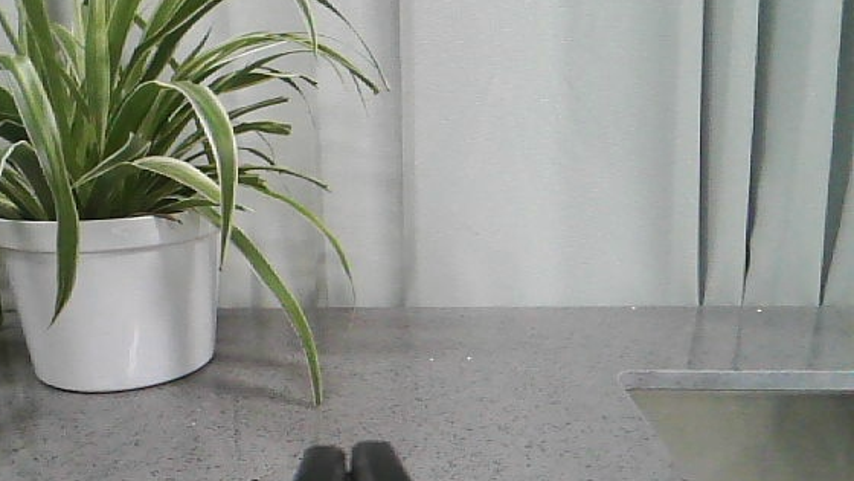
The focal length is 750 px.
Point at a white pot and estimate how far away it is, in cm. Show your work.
Position in the image: (107, 298)
Edges: (16, 305), (217, 300)
Span in the image = sqrt((217 - 16)^2 + (305 - 300)^2) = 201 px
Real span: about 14.7 cm
Depth = focal length * real span / span in the image = 750 * 14.7 / 201 = 54.9 cm
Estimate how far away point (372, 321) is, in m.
0.719
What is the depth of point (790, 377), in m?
0.567
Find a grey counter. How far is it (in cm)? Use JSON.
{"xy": [487, 429], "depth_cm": 48.3}
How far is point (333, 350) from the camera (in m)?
0.643
